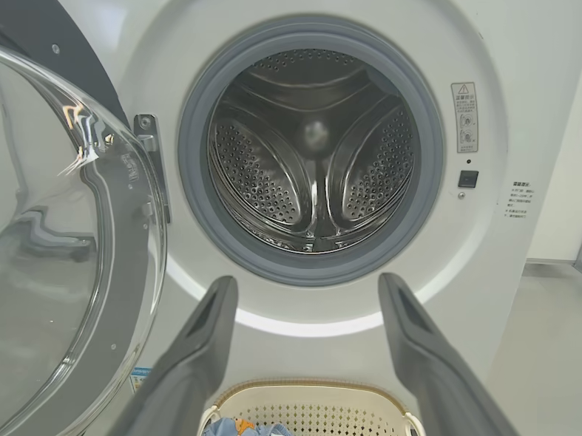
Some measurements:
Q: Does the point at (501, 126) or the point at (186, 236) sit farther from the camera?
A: point at (186, 236)
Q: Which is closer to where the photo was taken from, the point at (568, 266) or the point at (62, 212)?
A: point at (62, 212)
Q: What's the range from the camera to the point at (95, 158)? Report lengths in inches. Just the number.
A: 12.2
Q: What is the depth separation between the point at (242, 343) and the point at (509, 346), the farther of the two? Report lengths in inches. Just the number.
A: 11.8
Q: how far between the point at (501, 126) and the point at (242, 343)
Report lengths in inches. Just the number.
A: 17.2
